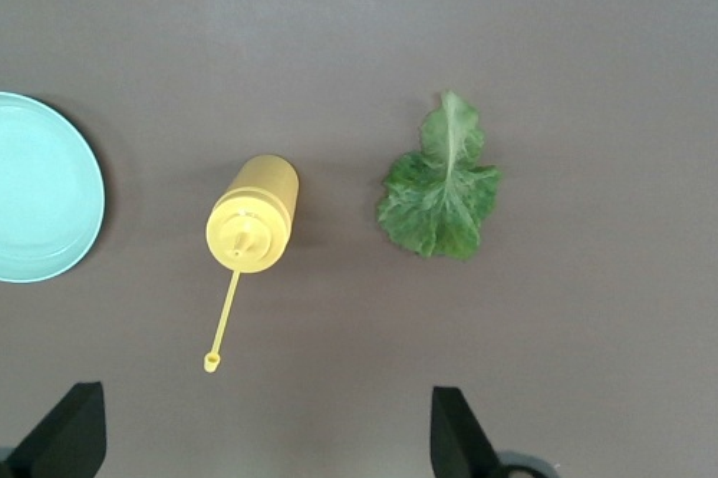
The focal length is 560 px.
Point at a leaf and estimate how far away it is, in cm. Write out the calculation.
Pixel: (440, 198)
Edges: (413, 250), (478, 120)
Apparent span = sqrt((478 - 413)^2 + (250 - 120)^2) = 145 px
Actual span ≈ 14.7 cm
Depth = focal length * actual span / apparent span = 560 * 14.7 / 145 = 56.8 cm
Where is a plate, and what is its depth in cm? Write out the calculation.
Pixel: (6, 180)
Edges: (7, 92), (7, 280)
Apparent span = 280 - 92 = 188 px
Actual span ≈ 20.0 cm
Depth = focal length * actual span / apparent span = 560 * 20.0 / 188 = 59.6 cm
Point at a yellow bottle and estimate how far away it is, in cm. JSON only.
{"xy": [247, 230], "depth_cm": 41.0}
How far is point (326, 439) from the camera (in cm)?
65.4
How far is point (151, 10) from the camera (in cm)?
53.7
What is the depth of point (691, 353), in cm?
61.4
